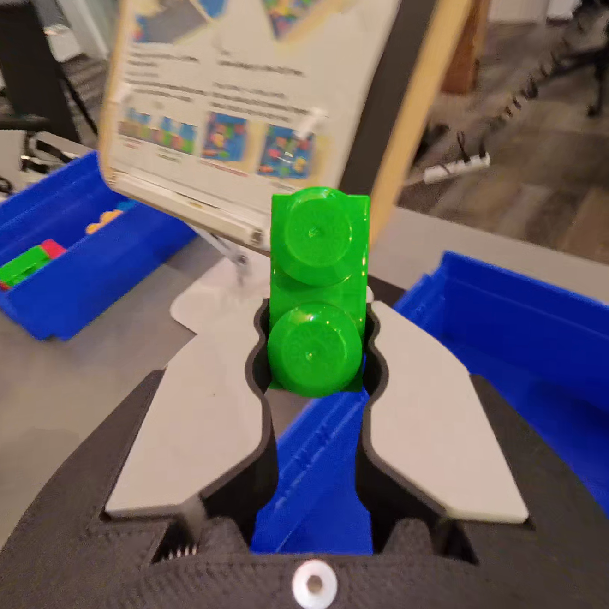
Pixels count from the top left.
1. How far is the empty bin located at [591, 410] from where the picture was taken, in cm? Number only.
31.0
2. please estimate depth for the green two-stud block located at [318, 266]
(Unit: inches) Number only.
4.0
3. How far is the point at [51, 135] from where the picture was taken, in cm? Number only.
123.2
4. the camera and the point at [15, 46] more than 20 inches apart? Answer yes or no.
yes
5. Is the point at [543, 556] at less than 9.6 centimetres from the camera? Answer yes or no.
yes
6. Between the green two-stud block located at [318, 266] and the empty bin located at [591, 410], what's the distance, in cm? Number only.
33.9
